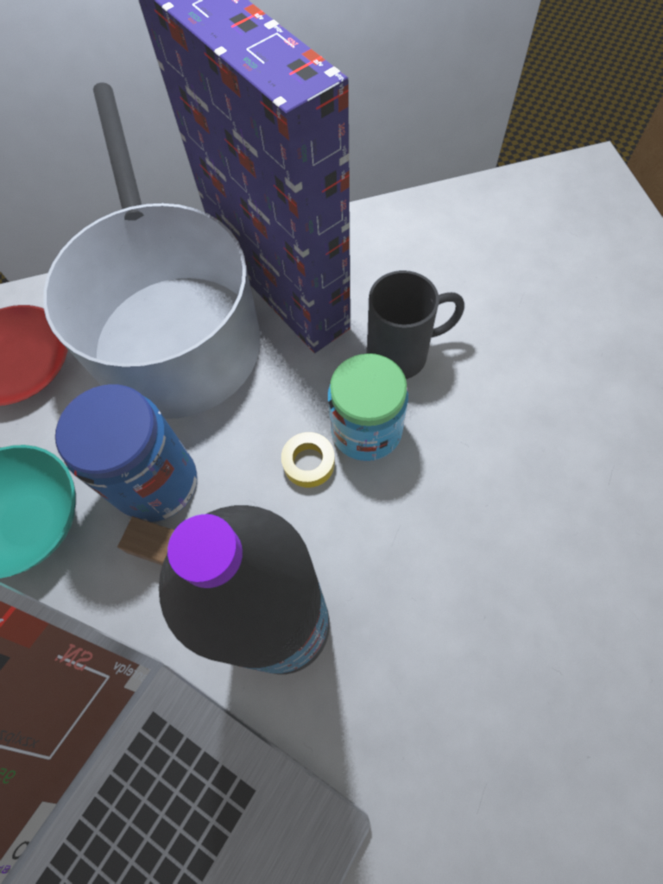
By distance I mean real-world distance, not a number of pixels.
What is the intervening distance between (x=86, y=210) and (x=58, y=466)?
0.595m

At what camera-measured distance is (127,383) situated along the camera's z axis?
55.3 centimetres

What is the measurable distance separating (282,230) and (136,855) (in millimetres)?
535

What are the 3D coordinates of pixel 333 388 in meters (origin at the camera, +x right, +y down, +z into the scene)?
(0.002, -0.050, 0.522)

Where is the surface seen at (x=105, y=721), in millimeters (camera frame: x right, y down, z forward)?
(-191, 236, 480)

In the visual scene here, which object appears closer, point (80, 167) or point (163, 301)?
point (163, 301)

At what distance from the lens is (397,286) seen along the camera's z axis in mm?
587

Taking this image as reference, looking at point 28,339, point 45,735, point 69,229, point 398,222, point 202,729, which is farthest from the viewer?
point 69,229

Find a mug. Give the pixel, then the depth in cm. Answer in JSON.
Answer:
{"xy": [407, 307], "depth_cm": 61.8}

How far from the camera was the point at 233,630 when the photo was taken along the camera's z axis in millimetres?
286

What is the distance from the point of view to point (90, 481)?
0.470m

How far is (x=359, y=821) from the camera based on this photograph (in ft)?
1.503

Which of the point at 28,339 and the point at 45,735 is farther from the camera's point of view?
the point at 28,339

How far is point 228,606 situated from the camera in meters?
0.273

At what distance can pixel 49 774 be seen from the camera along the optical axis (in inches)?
17.79

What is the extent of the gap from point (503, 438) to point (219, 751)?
1.320 ft

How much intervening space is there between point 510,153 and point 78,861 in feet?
7.070

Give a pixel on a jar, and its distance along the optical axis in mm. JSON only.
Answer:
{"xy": [367, 407], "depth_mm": 513}

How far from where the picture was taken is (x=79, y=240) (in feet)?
1.935
